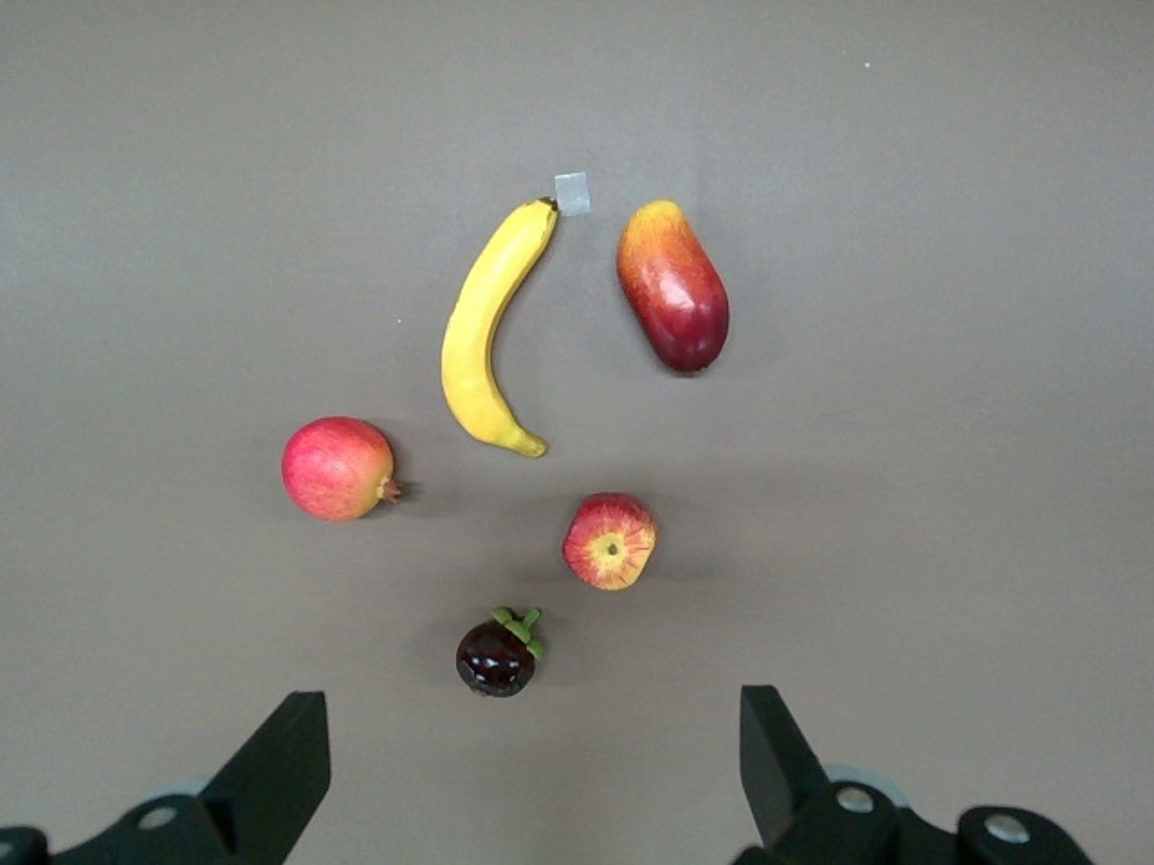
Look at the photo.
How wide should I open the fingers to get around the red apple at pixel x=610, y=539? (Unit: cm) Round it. Approximately 6 centimeters
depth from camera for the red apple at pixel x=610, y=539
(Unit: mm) Approximately 495 millimeters
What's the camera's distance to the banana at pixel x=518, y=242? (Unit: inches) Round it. Approximately 19 inches
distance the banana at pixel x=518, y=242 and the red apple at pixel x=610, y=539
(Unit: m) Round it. Approximately 0.22 meters
